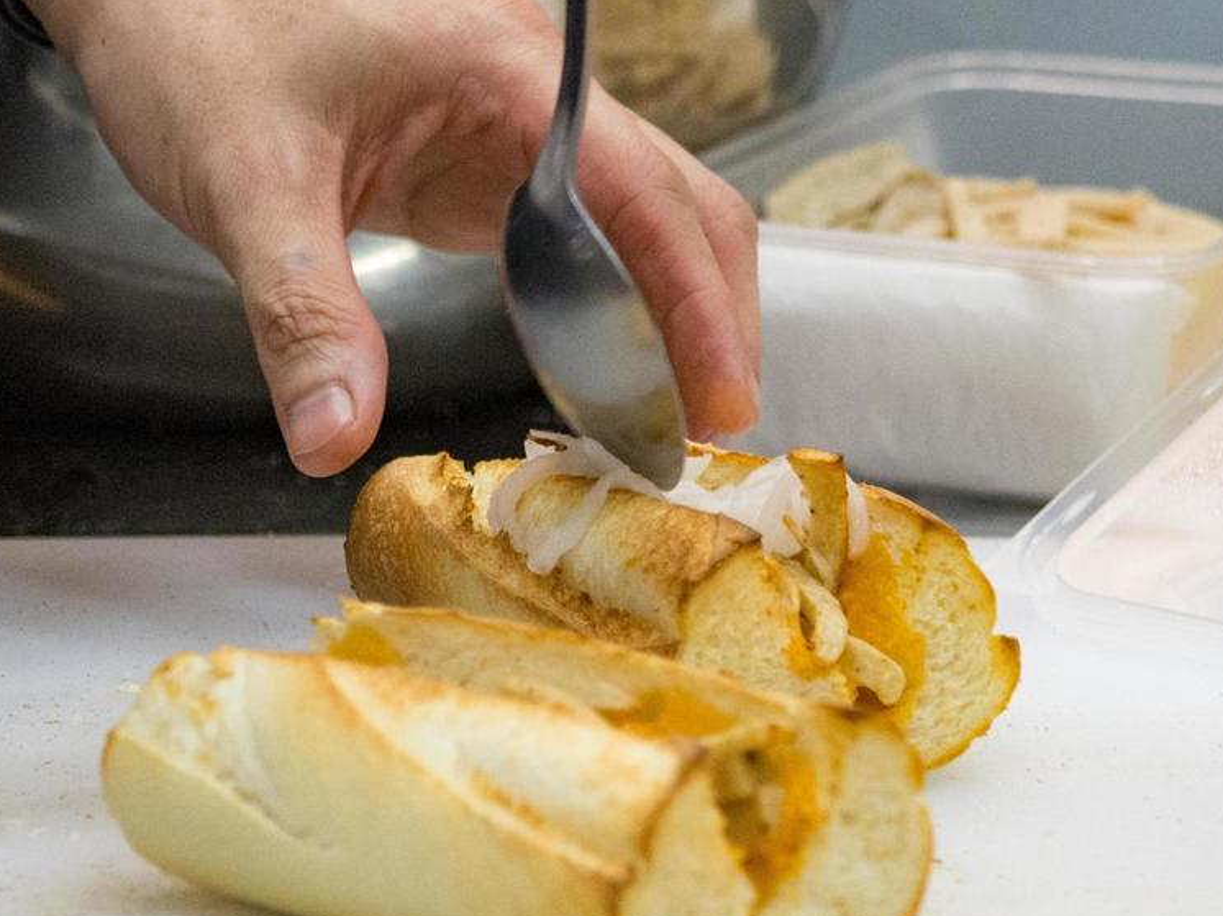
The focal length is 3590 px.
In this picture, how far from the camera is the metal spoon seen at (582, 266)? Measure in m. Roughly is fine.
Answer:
about 0.69m
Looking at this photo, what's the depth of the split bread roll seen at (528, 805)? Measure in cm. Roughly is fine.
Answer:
about 61cm
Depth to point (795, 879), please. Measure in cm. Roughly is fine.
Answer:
about 61cm
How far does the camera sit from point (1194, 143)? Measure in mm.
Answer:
about 983mm
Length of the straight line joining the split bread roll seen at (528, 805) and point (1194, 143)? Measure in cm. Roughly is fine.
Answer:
about 45cm
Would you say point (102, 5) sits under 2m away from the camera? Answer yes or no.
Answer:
yes
